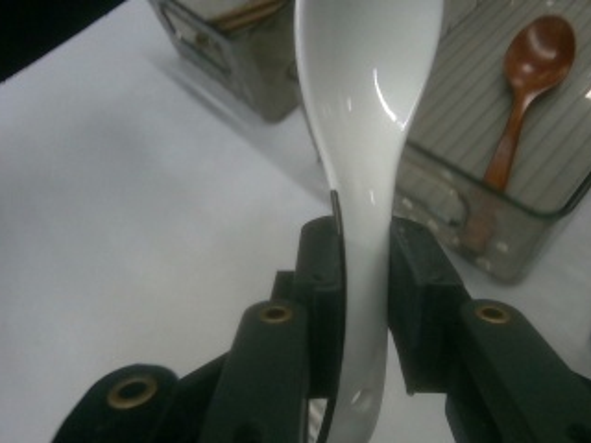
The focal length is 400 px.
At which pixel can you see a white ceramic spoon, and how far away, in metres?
(364,111), 0.079 metres

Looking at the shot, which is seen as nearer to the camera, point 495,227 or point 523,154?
point 495,227

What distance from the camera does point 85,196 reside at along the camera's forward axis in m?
0.319

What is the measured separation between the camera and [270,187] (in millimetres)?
277

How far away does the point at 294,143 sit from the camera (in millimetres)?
291

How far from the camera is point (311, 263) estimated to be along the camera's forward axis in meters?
0.080

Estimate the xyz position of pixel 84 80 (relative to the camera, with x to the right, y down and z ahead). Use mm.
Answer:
(-201, -135, 397)

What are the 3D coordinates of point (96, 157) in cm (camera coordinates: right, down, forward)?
(-16.0, -5.2, 33.8)

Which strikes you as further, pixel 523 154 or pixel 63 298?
pixel 63 298

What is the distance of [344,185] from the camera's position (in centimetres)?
8.0

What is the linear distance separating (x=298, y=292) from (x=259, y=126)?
0.251 meters

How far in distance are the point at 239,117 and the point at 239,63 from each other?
0.062 metres

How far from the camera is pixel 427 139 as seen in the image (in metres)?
0.260

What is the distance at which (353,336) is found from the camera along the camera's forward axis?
0.085 meters

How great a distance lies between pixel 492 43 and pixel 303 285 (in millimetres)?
294

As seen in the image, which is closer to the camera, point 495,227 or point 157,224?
point 495,227

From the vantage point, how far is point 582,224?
0.682ft
